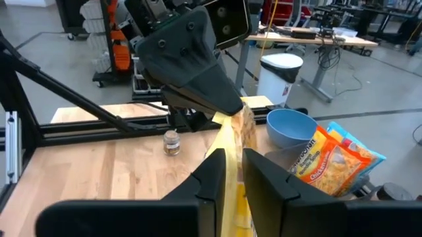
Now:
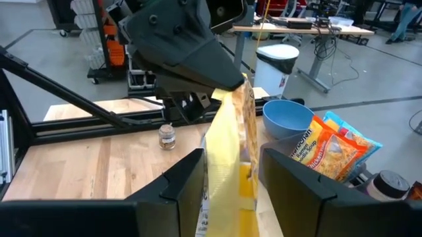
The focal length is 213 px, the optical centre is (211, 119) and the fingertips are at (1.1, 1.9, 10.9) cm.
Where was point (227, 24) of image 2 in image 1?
[231, 41]
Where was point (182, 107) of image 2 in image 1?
[186, 117]
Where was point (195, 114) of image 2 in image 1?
[199, 125]
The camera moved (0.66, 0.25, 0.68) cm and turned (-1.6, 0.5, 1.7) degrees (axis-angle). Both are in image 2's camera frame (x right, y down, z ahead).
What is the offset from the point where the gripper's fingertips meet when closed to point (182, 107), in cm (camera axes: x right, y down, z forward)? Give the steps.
In image 1: (186, 117)
Lens distortion: small
With the camera's turn undone = (186, 117) rotated by (1.6, -0.5, -1.7) degrees = (184, 112)
Shift in y = 112 - 107 = 5 px, too small to triangulate
Estimated depth ≈ 21.9 cm
Right of the camera = (x - centre x) * depth / focal length = (182 - 211) * 21.9 / 213 = -3.0 cm
Down from the camera = (y - centre y) * depth / focal length = (107 - 119) * 21.9 / 213 = -1.2 cm
From the fingertips = (right, down, depth) - fingertips = (-3.0, -1.2, 21.9) - (1.1, 1.9, 10.9) = (-4.1, -3.1, 11.0) cm
Would the fingertips close on that exact spot? no
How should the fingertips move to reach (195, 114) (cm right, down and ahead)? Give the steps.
In image 1: (199, 125)
Lens distortion: small
With the camera's turn undone = (199, 125) rotated by (1.6, -0.5, -1.7) degrees = (197, 119)
Shift in y = 119 - 114 = 5 px, too small to triangulate
Estimated depth ≈ 23.4 cm
Right of the camera = (x - centre x) * depth / focal length = (195 - 211) * 23.4 / 213 = -1.8 cm
Down from the camera = (y - centre y) * depth / focal length = (114 - 119) * 23.4 / 213 = -0.5 cm
From the fingertips = (right, down, depth) - fingertips = (-1.8, -0.5, 23.4) - (1.1, 1.9, 10.9) = (-2.9, -2.4, 12.5) cm
Would the fingertips close on that exact spot? no
